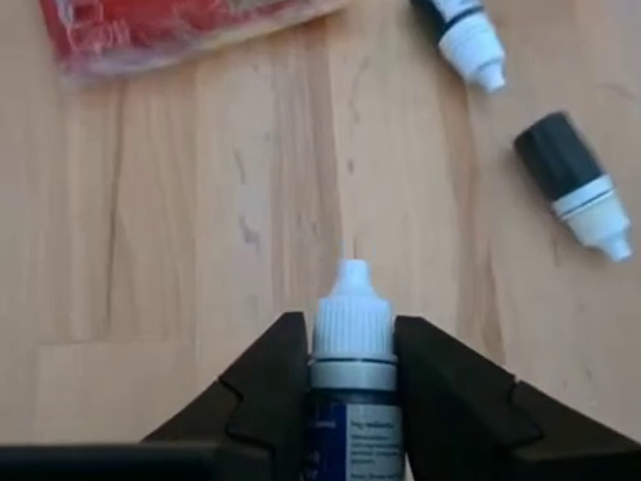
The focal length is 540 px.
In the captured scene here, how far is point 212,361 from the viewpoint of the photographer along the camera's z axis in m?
0.161

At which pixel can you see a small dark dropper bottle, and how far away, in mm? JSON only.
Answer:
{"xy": [353, 406], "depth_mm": 85}

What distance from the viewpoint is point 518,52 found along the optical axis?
19.9 centimetres

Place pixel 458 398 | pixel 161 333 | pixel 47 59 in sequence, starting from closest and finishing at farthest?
1. pixel 458 398
2. pixel 161 333
3. pixel 47 59

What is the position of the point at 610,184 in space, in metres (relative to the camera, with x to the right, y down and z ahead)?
(0.098, -0.019, 0.188)

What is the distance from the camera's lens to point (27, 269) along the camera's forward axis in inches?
6.44

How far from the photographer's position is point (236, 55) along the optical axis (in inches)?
7.45

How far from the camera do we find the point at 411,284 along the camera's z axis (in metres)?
0.173

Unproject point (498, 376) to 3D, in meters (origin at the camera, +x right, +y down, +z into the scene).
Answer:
(0.025, 0.019, 0.078)

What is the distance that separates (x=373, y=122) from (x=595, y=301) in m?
0.093

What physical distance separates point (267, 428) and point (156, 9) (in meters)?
0.161

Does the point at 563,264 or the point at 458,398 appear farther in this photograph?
the point at 563,264

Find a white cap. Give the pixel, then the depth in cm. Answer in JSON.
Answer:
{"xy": [353, 309], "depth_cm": 9.3}

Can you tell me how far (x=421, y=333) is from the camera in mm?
95

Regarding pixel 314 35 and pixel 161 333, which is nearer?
pixel 161 333

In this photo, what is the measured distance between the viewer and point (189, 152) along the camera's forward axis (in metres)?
0.178

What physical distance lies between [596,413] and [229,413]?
0.470ft

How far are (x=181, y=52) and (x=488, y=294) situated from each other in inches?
5.06

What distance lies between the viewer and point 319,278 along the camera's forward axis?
0.171m
